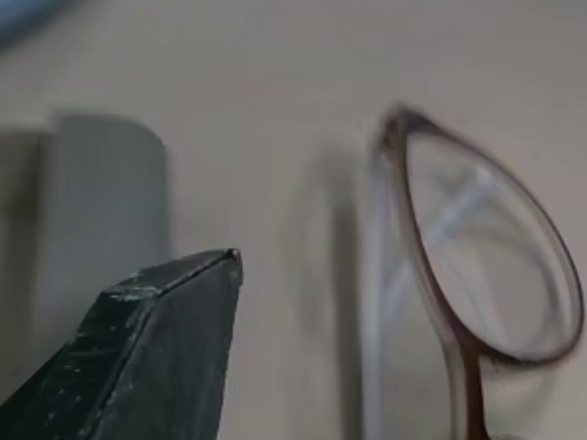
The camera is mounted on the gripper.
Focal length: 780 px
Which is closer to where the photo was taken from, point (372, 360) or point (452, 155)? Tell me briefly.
Pretty sure it's point (372, 360).

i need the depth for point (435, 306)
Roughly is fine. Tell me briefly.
Looks like 6 in.

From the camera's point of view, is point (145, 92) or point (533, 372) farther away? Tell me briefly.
Point (145, 92) lies farther out.

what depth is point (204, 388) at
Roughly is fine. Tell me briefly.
Roughly 4 in from the viewpoint.

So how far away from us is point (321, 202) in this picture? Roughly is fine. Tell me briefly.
Around 7 in.

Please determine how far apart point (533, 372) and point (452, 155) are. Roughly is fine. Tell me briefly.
roughly 2 in

